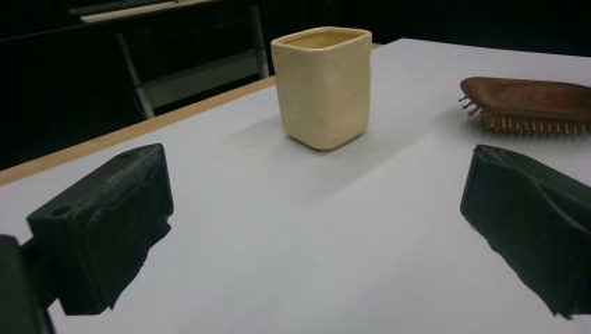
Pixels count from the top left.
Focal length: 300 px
Which way does the hairbrush at (534, 105) slide in the picture if it's pulled toward the cream square cup at (321, 86), right or left? Left.
If the arm picks up the hairbrush at (534, 105) and sets it down on the cream square cup at (321, 86), is its sideways motion in the image leftward? Yes.
